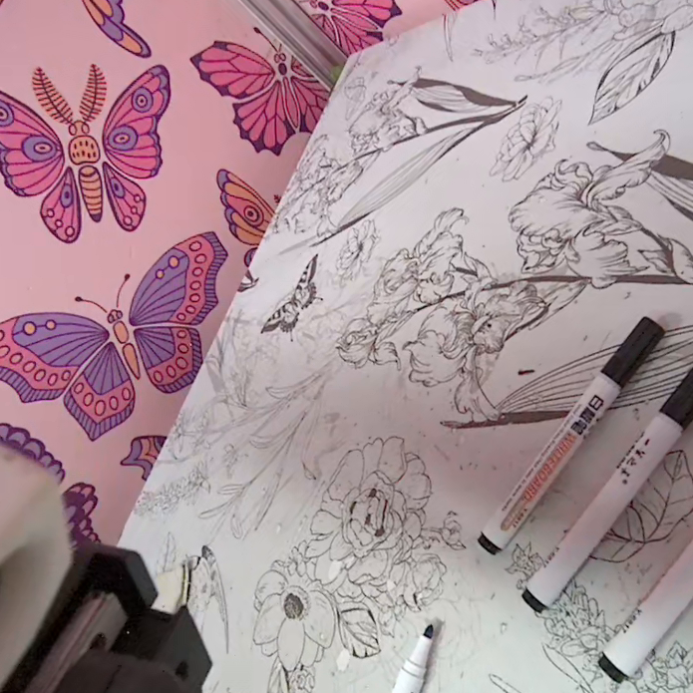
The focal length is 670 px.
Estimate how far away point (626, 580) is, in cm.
30.1
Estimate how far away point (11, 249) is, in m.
0.689
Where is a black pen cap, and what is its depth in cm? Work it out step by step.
Pixel: (643, 337)
Edge pixels: (611, 379), (655, 322)
Span in pixels = sqrt((655 - 611)^2 + (379 - 322)^2) = 72 px
Real span ≈ 3.4 cm
Depth = focal length * real span / span in pixels = 670 * 3.4 / 72 = 31.6 cm
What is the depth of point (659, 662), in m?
0.277
